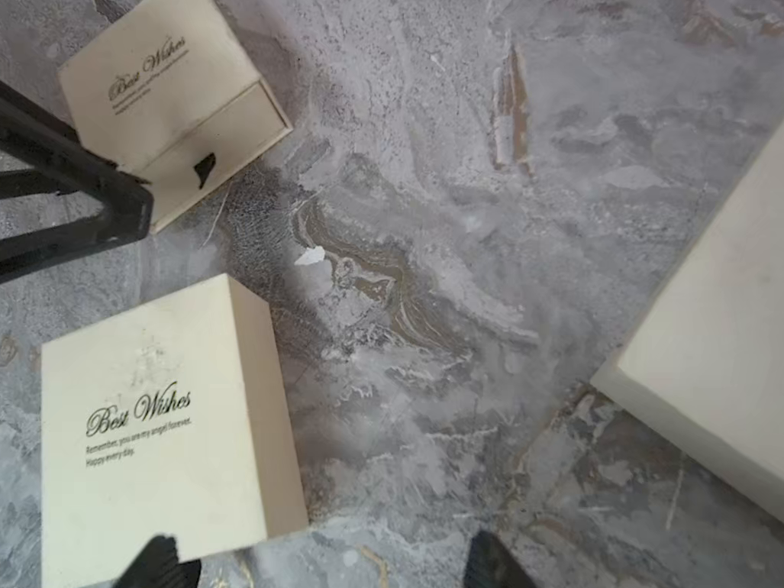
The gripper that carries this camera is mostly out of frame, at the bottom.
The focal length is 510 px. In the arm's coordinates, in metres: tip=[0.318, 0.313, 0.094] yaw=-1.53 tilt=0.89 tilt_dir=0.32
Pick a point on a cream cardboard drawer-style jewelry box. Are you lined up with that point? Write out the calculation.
Cream cardboard drawer-style jewelry box: pixel (174, 110)
Spot straight below the gripper: (406, 536)
Error right in the picture ≈ -0.078 m
Error up in the picture ≈ 0.144 m
Picture right, in the arm's axes = (cos(yaw), sin(yaw)) = (cos(-1.53), sin(-1.53)) = (0.041, -0.999)
Picture up, in the arm's axes = (-sin(yaw), cos(yaw)) = (0.999, 0.041)
Move = error right * picture right + error up * picture up = -0.078 * (0.041, -0.999) + 0.144 * (0.999, 0.041) = (0.141, 0.084) m
Target = tip + move = (0.318, 0.313) + (0.141, 0.084) = (0.459, 0.397) m
Length of the move = sqrt(0.141^2 + 0.084^2) = 0.164 m
Lined up (within 0.02 m)? 0.164 >= 0.02, so no
